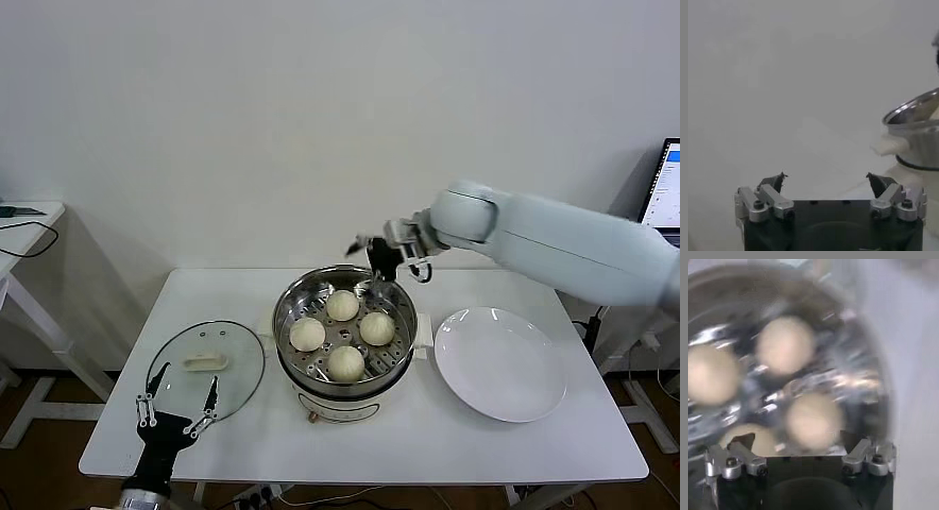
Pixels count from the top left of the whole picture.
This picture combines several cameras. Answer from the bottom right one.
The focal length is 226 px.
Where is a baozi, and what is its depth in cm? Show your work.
Position in the image: (785, 344)
Edges: (763, 363), (807, 327)
Span in pixels = sqrt((807 - 763)^2 + (363 - 327)^2) = 57 px
Real span: about 8.0 cm
Depth = focal length * real span / span in pixels = 226 * 8.0 / 57 = 31.7 cm
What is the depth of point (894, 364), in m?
0.573
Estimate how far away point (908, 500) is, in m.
0.503
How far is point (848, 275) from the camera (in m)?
0.585
